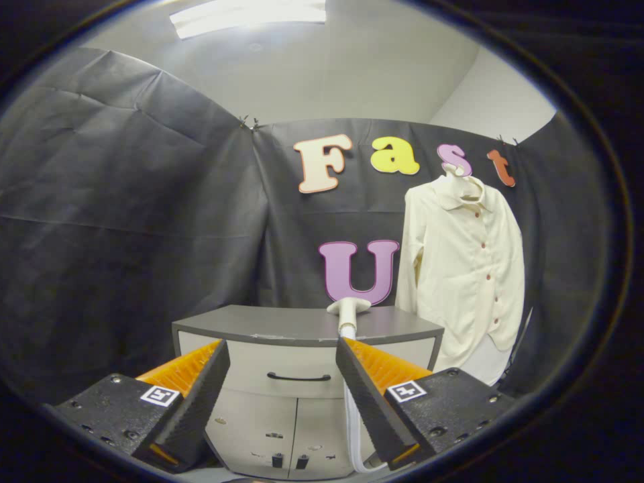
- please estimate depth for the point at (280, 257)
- 0.866m
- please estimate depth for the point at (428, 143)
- 0.960m
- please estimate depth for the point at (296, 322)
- 0.442m
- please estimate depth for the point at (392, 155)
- 0.939m
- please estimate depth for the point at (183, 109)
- 0.527m
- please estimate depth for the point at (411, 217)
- 0.548m
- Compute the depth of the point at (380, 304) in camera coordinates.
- 0.834m
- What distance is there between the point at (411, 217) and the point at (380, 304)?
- 0.461m
